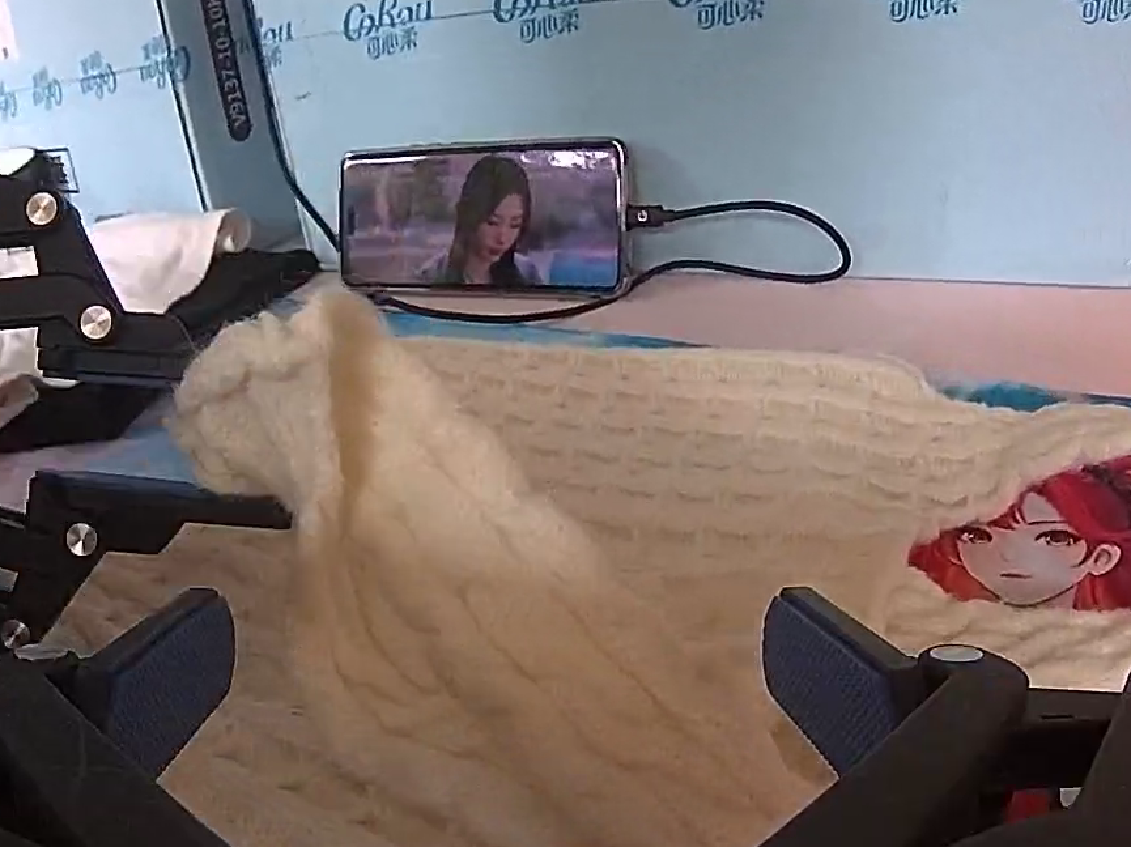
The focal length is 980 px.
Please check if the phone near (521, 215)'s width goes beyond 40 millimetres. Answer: yes
